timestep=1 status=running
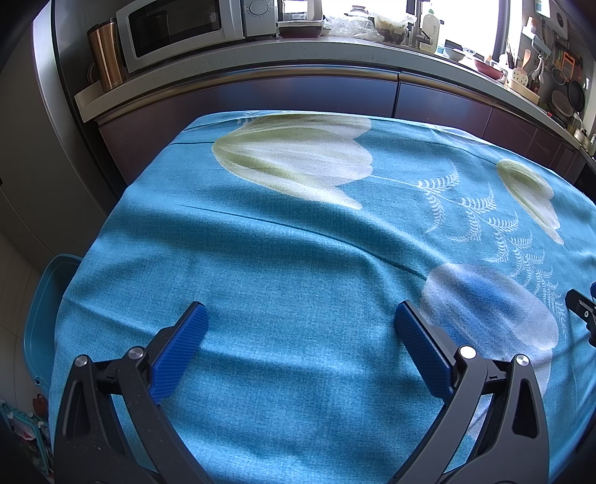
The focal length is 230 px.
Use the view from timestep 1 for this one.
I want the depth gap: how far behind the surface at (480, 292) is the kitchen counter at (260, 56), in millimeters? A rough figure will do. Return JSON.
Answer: {"answer_mm": 211}
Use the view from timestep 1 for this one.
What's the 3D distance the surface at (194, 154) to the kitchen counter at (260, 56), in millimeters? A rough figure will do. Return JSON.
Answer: {"answer_mm": 290}
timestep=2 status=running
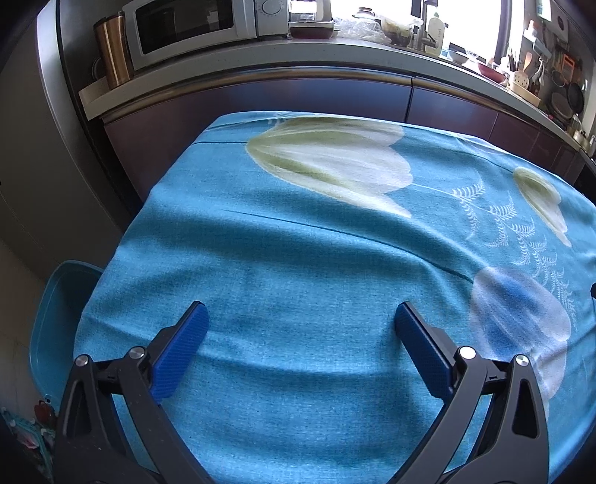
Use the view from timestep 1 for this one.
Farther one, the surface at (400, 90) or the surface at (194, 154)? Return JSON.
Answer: {"answer": "surface at (400, 90)"}
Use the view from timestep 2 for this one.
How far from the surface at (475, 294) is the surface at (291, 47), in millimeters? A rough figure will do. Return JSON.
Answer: {"answer_mm": 455}
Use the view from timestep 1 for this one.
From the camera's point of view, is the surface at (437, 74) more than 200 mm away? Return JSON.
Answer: {"answer": true}
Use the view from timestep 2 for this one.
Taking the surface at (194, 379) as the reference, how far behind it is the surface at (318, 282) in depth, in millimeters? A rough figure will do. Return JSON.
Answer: {"answer_mm": 34}
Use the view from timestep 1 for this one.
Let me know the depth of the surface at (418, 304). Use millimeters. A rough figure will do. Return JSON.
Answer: {"answer_mm": 112}
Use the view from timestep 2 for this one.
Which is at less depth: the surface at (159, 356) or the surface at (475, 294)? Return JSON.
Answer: {"answer": "surface at (159, 356)"}
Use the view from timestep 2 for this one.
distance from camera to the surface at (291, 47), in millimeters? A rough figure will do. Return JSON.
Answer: {"answer_mm": 309}
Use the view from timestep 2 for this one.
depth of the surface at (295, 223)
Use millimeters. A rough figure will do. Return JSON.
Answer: {"answer_mm": 145}
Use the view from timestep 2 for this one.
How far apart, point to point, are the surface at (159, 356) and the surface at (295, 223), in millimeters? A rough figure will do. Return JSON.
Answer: {"answer_mm": 108}
